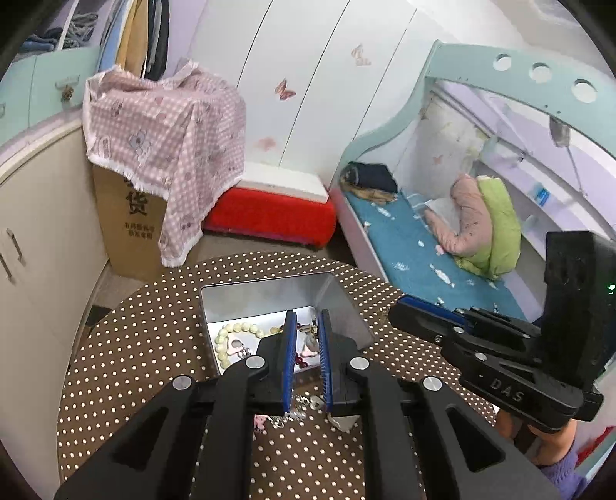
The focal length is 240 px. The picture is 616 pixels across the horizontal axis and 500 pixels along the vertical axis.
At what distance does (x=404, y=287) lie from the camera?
0.890m

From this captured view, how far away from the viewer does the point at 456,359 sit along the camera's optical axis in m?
0.099

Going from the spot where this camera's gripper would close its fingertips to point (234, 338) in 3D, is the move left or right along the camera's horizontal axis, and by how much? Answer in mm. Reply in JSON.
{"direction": "left", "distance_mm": 77}

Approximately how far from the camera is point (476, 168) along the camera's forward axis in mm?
1597

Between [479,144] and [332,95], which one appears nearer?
[332,95]

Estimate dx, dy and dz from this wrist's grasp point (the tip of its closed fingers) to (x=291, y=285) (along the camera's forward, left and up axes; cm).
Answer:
(11.4, 1.8, 0.7)

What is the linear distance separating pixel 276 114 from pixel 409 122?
883mm

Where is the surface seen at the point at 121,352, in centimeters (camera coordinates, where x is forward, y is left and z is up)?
(17.0, 18.8, -9.5)

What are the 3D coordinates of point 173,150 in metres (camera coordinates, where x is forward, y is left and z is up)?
(0.579, 0.407, 0.325)

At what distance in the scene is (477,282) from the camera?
1170 mm

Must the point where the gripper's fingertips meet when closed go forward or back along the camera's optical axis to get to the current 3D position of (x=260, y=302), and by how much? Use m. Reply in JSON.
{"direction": "forward", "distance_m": 0.114}

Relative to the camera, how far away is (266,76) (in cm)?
105.7

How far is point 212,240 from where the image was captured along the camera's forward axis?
1.329 metres

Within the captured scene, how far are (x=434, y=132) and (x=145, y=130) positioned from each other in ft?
5.734

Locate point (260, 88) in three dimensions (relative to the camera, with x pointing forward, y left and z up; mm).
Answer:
(1101, 283, 979)

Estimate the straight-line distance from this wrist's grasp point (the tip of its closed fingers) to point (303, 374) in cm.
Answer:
7.2

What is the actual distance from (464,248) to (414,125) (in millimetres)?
902

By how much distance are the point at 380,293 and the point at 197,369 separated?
28.7cm

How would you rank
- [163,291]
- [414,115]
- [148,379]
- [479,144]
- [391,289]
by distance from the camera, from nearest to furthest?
[148,379] < [163,291] < [391,289] < [414,115] < [479,144]

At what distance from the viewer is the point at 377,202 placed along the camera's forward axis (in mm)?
1411

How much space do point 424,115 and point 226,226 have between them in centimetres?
152.2

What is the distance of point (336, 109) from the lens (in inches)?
49.58

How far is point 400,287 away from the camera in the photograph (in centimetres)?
88.6

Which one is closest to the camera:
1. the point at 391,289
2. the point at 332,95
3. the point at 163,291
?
the point at 163,291

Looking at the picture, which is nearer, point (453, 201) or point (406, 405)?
point (406, 405)

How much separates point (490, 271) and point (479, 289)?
17.3 centimetres

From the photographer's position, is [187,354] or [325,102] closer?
[187,354]
